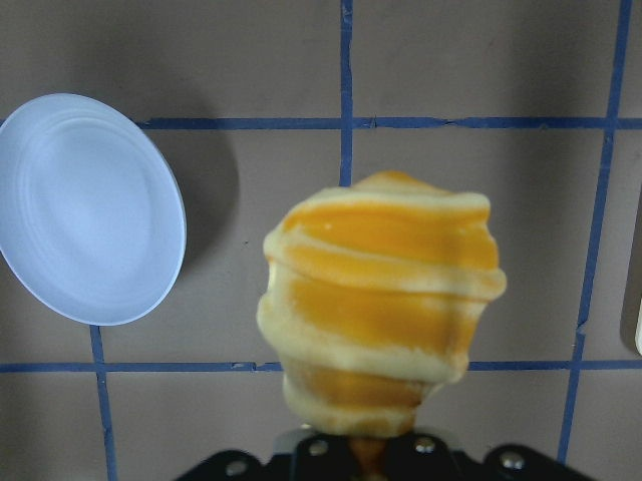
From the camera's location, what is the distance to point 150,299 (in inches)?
16.61

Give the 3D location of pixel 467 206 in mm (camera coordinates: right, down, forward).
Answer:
(34, -8, 111)

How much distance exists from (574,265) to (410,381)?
1.335 feet

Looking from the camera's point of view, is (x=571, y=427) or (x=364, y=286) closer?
(x=364, y=286)

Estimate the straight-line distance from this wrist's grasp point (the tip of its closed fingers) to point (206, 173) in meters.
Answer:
0.315

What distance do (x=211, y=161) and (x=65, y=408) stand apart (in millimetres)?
302

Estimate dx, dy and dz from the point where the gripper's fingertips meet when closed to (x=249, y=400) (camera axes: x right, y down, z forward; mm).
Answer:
(-88, 107, 321)

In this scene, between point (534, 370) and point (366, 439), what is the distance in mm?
427

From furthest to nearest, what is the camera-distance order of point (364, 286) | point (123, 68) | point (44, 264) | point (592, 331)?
1. point (592, 331)
2. point (44, 264)
3. point (123, 68)
4. point (364, 286)

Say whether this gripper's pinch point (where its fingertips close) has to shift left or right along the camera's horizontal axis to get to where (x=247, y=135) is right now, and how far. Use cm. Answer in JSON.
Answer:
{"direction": "left", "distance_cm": 8.0}

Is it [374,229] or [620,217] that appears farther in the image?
[620,217]

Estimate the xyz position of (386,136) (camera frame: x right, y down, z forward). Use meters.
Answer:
(0.057, -0.093, 0.418)

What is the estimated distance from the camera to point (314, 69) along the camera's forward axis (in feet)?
1.326

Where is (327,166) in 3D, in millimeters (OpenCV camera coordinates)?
(4, -67, 424)

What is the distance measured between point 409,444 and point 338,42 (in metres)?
0.359

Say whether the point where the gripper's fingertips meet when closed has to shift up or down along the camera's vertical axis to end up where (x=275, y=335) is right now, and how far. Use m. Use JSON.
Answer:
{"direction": "up", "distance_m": 0.035}

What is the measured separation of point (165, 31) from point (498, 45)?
0.285 meters

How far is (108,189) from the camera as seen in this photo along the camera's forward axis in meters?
0.424

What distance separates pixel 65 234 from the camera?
43.6 centimetres

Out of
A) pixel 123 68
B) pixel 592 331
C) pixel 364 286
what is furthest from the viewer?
pixel 592 331

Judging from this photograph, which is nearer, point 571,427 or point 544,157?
point 544,157

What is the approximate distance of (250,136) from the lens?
41.8 centimetres

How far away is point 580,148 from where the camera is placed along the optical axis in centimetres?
42.2

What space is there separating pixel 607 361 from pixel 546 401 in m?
0.073

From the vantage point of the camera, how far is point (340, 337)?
10.5 centimetres

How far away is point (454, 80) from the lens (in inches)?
16.02

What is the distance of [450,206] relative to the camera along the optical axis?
0.110m
